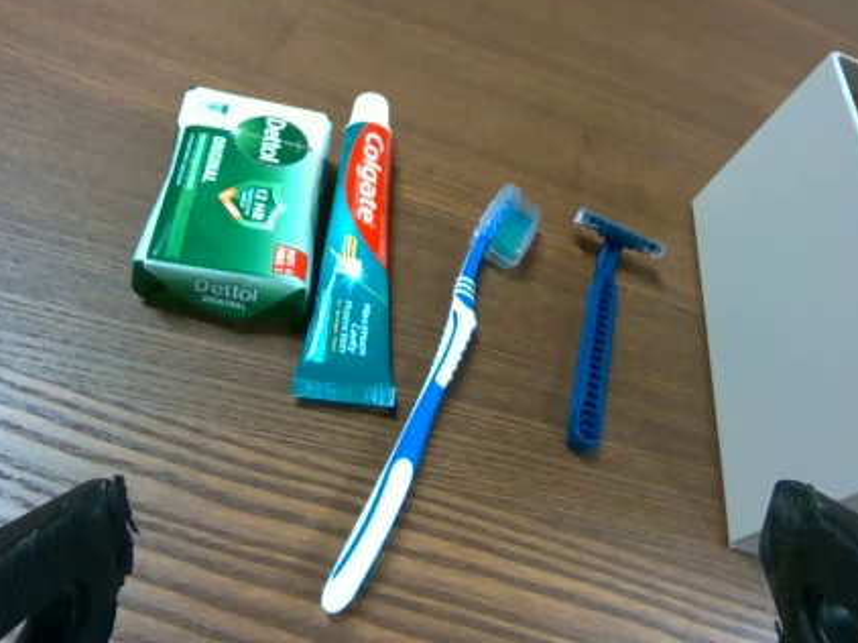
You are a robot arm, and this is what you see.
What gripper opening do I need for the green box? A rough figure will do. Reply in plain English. 5 cm, roughly.
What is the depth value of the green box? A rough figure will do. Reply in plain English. 22 cm or so.
